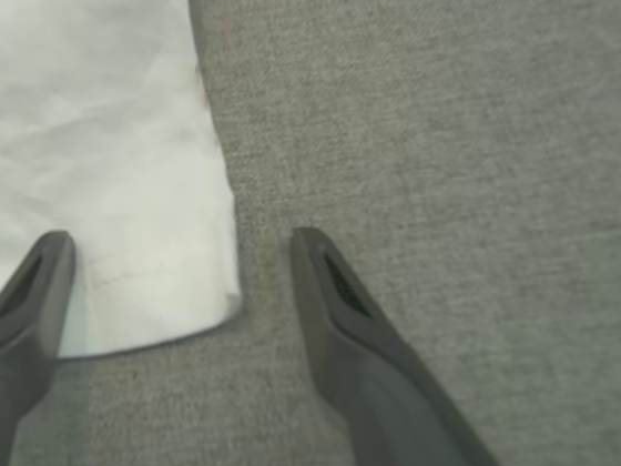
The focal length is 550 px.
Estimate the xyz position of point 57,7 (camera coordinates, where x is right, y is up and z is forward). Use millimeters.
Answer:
(-49, 45, 99)

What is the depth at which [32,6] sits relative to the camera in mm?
98

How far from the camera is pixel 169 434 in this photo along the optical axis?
90 mm

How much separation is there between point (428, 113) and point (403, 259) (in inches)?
1.20

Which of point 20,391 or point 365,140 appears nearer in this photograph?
point 20,391

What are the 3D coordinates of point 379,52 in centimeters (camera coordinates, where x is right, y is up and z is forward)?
(1.4, 3.7, 11.9)

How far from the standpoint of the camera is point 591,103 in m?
0.119

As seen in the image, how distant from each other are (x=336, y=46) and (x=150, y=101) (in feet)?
0.136

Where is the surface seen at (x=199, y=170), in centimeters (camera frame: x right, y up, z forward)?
(-2.1, 1.2, 10.4)

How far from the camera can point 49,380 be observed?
0.080 m

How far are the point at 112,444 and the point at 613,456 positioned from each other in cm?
7.8

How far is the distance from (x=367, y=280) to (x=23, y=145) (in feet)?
0.229

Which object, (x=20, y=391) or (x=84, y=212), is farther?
(x=84, y=212)

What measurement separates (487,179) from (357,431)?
0.054 meters

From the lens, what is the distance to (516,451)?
9.7 cm

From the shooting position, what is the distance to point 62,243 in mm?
91

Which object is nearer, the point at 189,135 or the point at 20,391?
the point at 20,391

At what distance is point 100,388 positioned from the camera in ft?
0.298

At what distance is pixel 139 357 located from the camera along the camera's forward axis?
0.305 feet

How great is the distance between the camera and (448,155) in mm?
112
